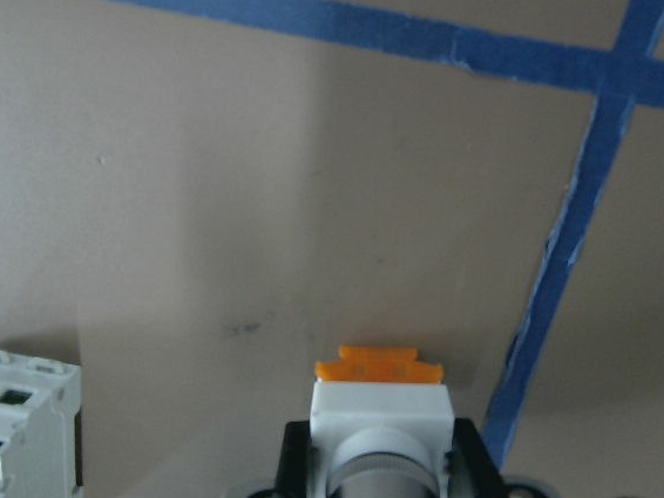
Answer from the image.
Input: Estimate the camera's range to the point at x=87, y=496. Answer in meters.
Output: 0.200 meters
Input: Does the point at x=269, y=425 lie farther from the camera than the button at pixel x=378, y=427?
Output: yep
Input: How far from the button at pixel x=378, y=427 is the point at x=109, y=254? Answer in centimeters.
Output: 9.3 centimeters
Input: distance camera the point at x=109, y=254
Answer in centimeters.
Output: 16.3 centimeters
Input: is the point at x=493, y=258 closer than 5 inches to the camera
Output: nope
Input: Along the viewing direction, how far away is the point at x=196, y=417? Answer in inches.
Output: 7.2 inches
